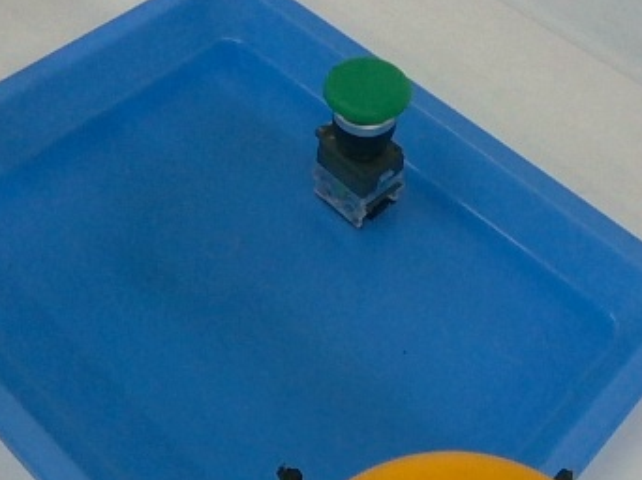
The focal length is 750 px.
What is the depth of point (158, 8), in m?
0.40
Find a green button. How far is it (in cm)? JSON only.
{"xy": [366, 92], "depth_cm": 32.0}
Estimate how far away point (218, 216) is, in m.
0.37
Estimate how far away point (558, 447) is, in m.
0.30
